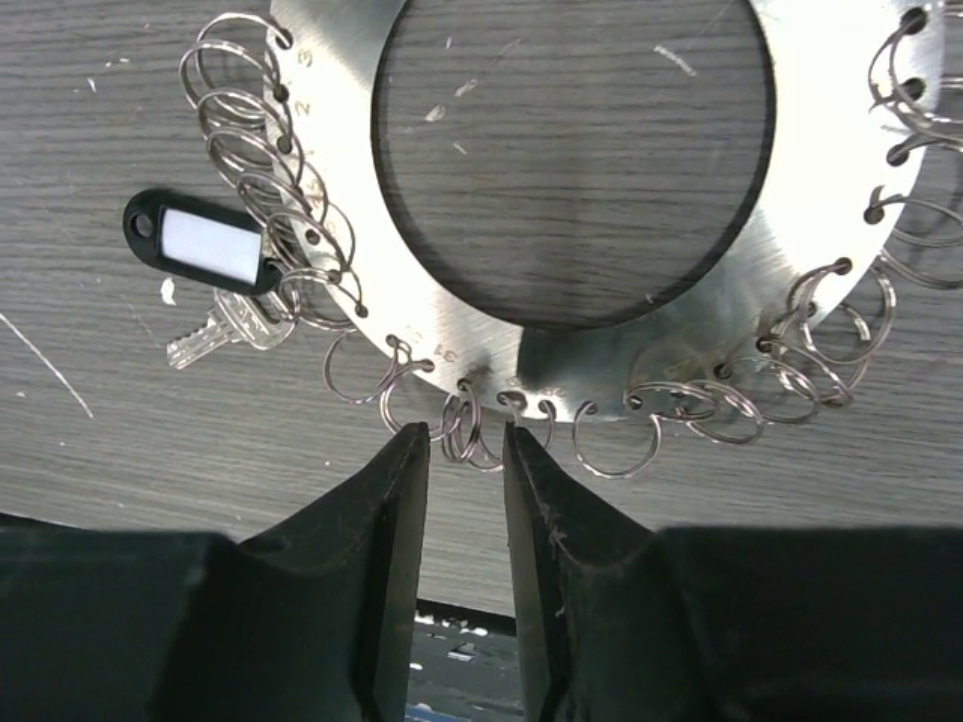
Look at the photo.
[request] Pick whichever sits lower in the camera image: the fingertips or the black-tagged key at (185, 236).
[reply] the fingertips
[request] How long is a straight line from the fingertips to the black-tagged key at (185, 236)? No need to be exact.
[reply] approx 4 inches
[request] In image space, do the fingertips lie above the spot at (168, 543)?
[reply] yes
